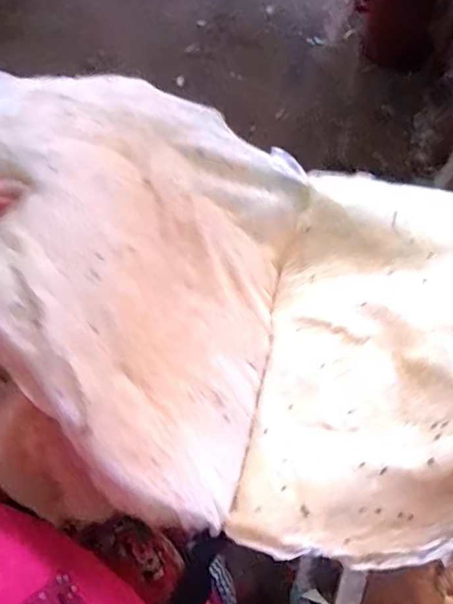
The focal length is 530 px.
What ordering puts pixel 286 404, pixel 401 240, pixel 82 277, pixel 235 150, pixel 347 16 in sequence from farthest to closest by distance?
pixel 347 16, pixel 235 150, pixel 401 240, pixel 286 404, pixel 82 277

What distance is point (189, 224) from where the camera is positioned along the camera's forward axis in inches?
16.35

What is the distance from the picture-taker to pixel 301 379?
0.385 meters

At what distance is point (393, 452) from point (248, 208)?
25.3 centimetres

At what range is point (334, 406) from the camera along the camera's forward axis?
1.162ft

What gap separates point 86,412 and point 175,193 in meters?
0.212

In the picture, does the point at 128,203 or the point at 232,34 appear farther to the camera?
the point at 232,34

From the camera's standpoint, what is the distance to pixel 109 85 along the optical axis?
16.06 inches

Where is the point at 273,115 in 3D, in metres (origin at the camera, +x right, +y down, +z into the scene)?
(0.129, -0.500, 1.410)

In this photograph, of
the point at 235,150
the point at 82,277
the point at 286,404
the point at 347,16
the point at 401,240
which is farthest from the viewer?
the point at 347,16

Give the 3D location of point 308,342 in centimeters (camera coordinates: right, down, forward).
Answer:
(6.5, 3.2, 40.8)

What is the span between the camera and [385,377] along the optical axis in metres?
0.347

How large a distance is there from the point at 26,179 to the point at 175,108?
18.3 cm

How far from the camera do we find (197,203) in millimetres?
432

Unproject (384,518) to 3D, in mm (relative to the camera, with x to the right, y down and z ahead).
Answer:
(90, 123, 293)

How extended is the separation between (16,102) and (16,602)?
28.2 centimetres

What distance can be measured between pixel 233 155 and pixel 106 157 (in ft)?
0.478

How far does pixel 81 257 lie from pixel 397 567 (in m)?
0.243

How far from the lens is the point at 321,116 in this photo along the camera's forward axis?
1432 mm

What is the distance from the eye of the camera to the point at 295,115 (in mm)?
1429

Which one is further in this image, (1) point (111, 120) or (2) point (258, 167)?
(2) point (258, 167)

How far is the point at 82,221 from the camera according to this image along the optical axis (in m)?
0.315
